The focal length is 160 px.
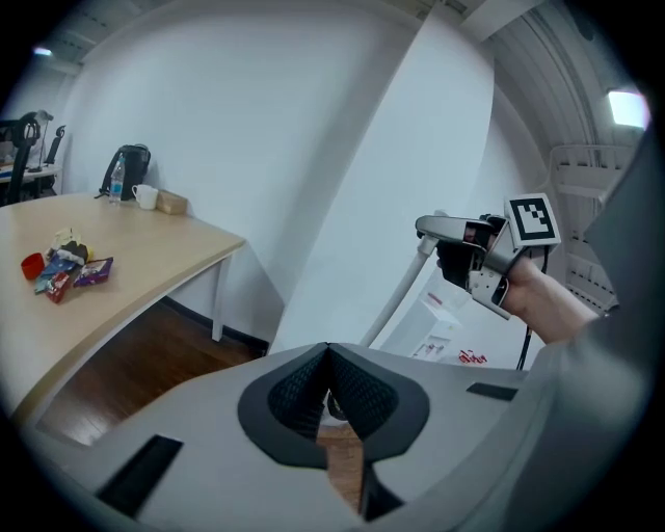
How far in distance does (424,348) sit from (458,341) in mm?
909

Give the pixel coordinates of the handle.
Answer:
[396,299]

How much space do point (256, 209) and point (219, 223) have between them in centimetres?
23.1

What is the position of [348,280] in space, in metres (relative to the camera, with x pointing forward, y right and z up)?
(0.612, 0.078, -0.076)

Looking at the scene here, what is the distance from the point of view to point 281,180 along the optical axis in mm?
701

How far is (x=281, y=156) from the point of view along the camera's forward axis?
665 millimetres

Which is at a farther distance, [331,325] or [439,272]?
[439,272]

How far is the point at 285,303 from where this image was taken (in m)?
0.910

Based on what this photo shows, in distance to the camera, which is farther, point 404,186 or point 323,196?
point 323,196

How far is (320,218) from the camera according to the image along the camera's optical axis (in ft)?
2.523

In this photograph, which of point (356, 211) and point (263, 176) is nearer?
point (356, 211)

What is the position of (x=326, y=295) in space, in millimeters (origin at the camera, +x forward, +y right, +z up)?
(626, -9, -141)

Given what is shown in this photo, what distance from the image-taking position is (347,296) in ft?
2.084

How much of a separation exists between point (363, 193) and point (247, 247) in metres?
0.646

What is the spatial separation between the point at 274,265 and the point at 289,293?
0.188m

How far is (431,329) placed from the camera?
0.687 metres

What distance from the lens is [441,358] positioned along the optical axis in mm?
1261

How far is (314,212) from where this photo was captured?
75.9 cm
